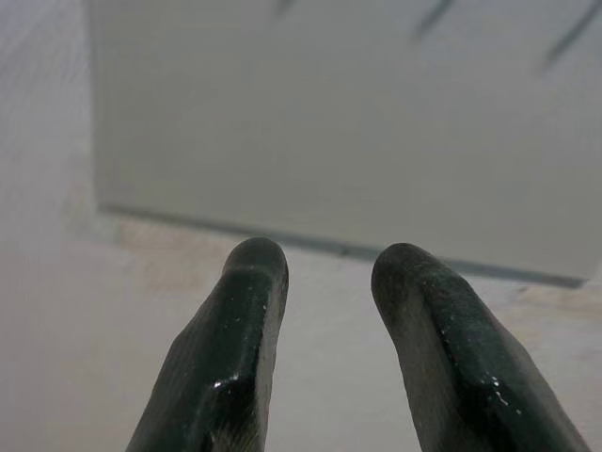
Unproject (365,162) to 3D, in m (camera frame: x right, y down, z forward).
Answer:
(0.030, -0.030, 0.185)

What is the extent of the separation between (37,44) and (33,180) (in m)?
0.065

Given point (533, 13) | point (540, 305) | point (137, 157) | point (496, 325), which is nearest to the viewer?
point (496, 325)

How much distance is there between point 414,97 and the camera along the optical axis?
171mm

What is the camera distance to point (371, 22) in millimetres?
158

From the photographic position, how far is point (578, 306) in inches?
9.06

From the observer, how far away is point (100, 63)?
0.545 ft

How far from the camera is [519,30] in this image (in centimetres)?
15.9

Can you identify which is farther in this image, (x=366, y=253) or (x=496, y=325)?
(x=366, y=253)

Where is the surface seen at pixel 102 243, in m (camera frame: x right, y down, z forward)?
(-0.109, 0.010, 0.207)

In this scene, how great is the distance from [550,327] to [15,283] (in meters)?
0.321

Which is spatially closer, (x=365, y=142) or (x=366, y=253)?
(x=365, y=142)

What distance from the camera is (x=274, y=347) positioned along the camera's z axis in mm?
75

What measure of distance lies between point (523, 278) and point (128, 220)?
222mm

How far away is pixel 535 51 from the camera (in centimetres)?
16.2

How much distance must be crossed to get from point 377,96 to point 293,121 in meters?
0.040

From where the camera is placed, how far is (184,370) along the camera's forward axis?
0.057 m

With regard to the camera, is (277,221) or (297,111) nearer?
(297,111)

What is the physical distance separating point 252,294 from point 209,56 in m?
0.132

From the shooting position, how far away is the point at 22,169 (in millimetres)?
188

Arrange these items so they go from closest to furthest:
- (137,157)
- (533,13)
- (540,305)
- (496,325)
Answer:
(496,325) → (533,13) → (137,157) → (540,305)

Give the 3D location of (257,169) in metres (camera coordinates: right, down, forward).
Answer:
(-0.022, -0.027, 0.187)

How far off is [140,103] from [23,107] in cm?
5.5
